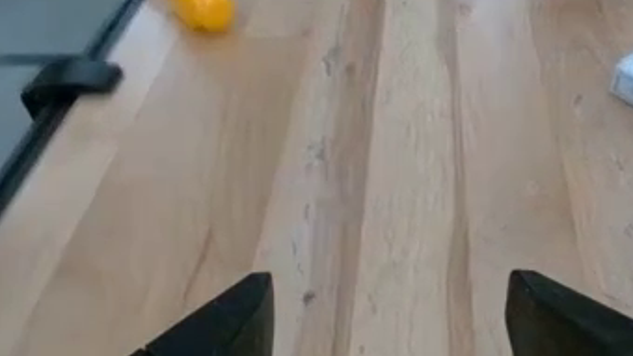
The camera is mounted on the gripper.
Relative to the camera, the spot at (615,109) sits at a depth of 12.3 inches.
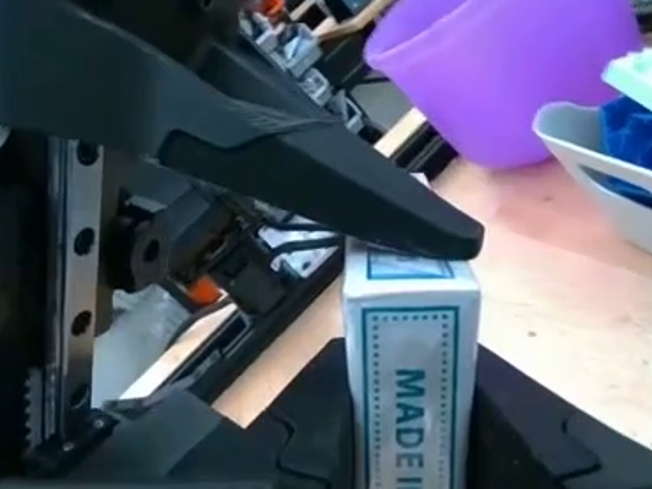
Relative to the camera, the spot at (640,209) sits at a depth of 9.6 inches.
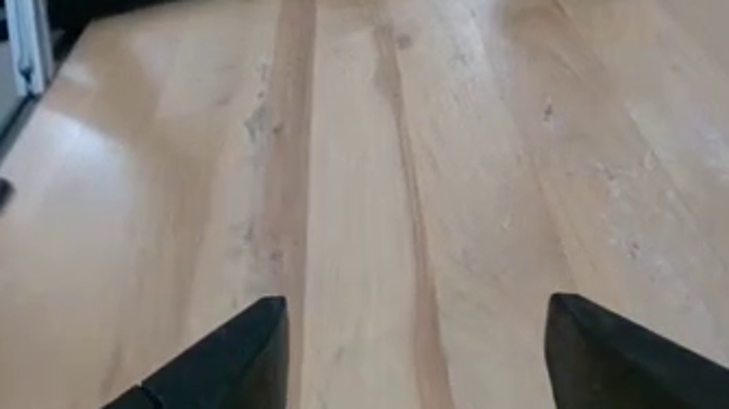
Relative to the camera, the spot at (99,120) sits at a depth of 15.9 inches.
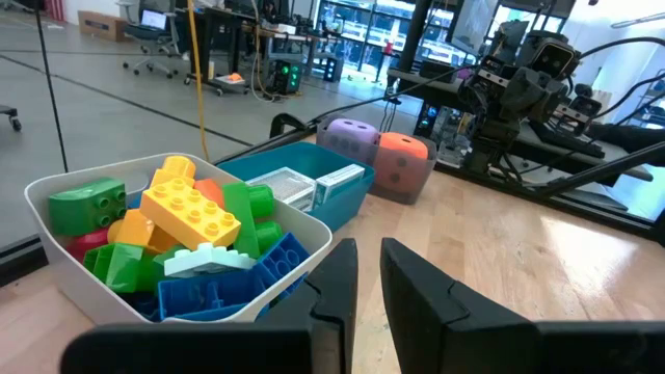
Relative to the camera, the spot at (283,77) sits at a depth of 187.1 inches.
